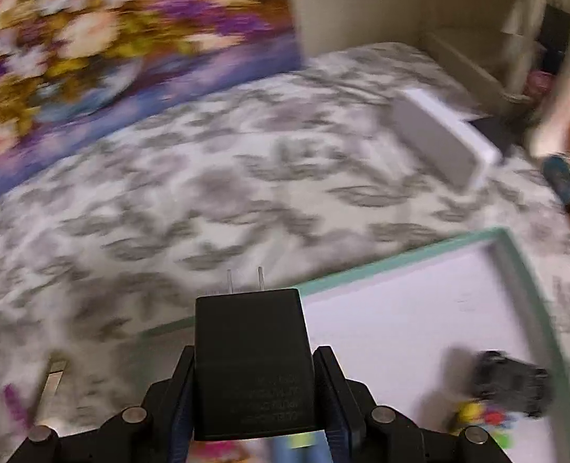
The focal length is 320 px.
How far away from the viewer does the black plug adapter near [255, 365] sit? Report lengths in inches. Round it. 4 in.
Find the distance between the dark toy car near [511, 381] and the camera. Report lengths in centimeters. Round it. 16 cm.
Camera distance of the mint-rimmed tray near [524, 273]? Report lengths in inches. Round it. 8 in.
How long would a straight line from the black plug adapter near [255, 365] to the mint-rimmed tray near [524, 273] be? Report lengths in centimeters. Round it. 22 cm.
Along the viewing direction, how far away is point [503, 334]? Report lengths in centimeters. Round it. 20 cm.
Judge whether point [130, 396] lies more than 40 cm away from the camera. No.
